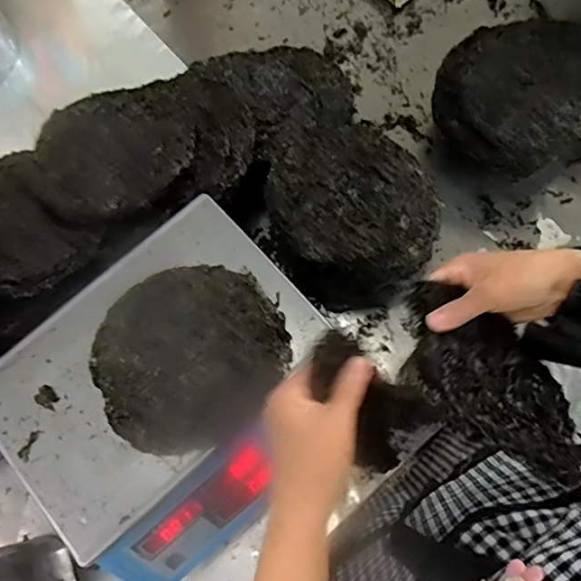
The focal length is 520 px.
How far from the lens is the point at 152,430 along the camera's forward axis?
52.6 centimetres

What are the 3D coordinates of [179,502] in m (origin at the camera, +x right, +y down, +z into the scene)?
(-0.115, 0.223, 0.546)

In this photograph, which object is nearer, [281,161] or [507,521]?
[507,521]

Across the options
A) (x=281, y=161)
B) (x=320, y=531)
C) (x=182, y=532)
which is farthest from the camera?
(x=281, y=161)

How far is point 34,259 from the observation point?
1.935 ft

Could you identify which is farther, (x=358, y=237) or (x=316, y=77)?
(x=316, y=77)

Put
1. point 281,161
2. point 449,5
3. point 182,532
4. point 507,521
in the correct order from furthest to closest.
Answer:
point 449,5
point 281,161
point 182,532
point 507,521

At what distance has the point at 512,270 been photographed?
394mm

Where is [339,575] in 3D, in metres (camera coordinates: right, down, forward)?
(0.053, 0.308, 0.550)

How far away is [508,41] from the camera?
0.710 meters

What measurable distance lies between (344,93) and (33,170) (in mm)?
446

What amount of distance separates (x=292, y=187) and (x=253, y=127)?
10.7 centimetres

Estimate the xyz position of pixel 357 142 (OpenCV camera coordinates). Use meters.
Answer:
(0.088, -0.192, 0.682)

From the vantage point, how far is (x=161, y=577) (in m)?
0.567

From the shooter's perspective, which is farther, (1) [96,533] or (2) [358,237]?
(2) [358,237]

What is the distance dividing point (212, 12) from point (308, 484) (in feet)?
2.900

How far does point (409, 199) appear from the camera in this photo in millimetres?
652

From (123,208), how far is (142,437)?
0.256 metres

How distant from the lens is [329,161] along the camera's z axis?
671 mm

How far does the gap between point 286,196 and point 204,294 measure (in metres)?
0.175

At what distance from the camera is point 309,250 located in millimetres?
620

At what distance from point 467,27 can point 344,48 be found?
0.215 metres

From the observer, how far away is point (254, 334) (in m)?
0.542
